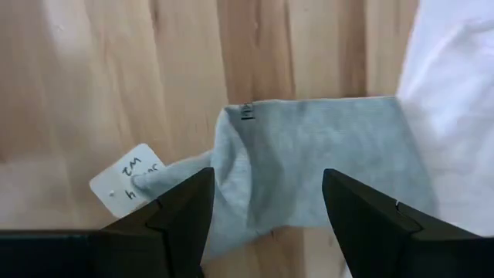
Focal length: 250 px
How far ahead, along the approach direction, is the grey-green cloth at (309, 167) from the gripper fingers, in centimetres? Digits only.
4.2
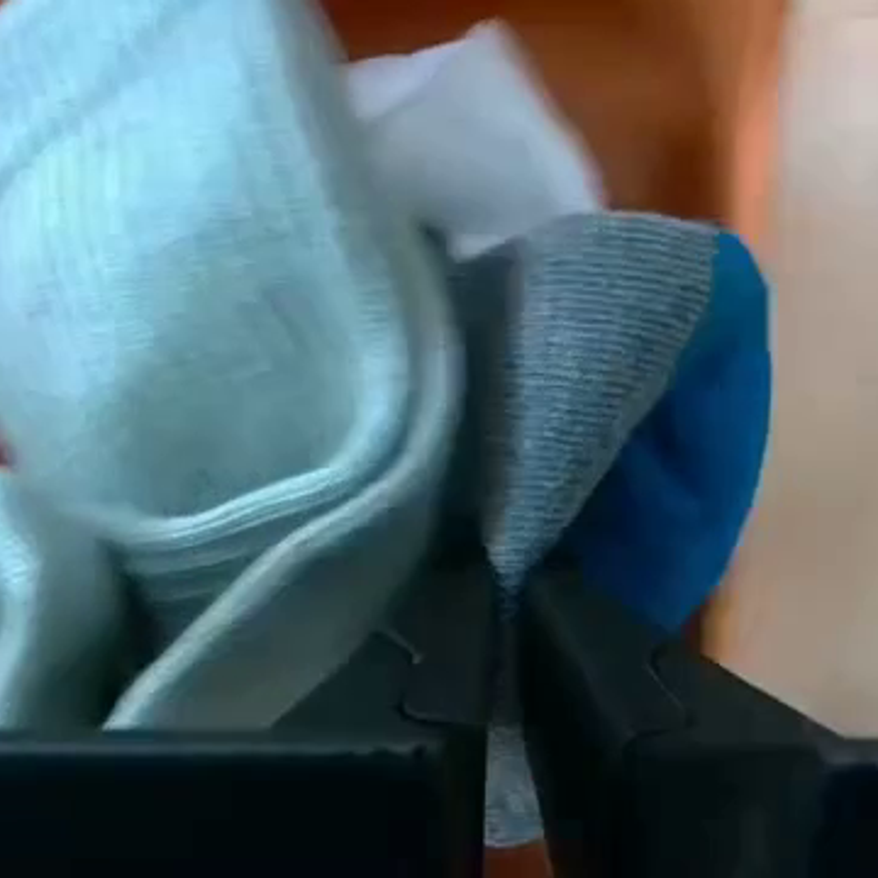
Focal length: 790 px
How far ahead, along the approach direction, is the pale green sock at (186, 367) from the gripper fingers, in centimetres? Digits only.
0.6
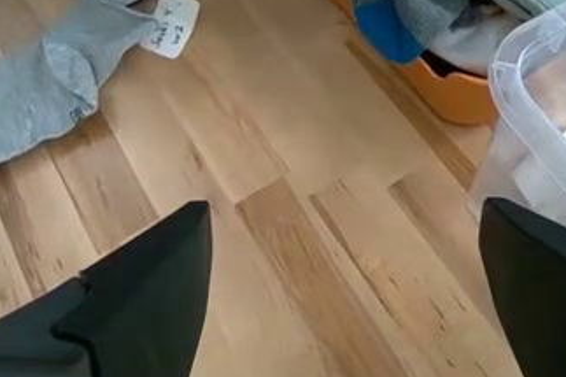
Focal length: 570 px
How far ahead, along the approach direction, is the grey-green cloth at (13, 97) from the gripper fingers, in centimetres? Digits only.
28.1
